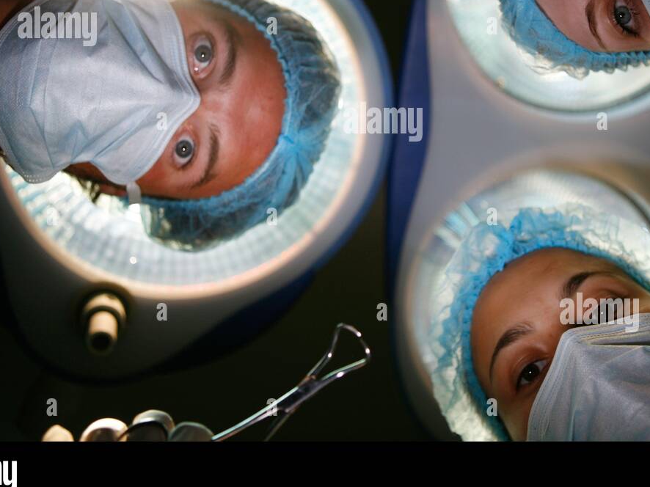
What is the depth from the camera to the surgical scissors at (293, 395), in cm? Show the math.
Edge pixels: (219, 441), (351, 324)
True size across the view ≈ 12.5 cm
Apparent size = √((351 − 219)² + (441 − 324)²) = 176 px
Focal length ≈ 720 px
Depth = focal length × true size / apparent size = 720 × 12.5 / 176 = 51.1 cm
